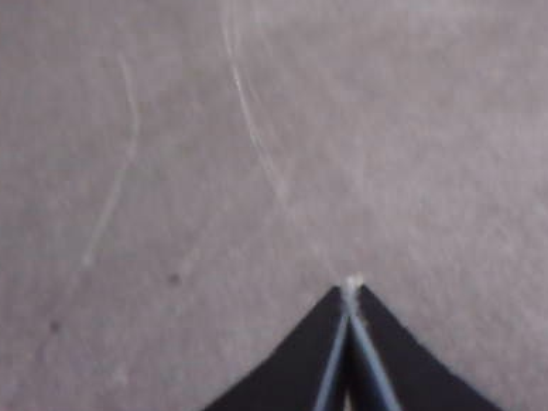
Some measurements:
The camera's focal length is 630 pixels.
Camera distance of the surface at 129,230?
I'd say 0.338 metres.
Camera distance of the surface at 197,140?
I'd say 0.394 metres.
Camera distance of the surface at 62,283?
I'd say 0.316 metres.
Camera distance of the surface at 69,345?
I'd say 0.287 metres.
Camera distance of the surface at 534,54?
I'd say 0.417 metres.
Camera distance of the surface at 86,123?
I'd say 0.426 metres.
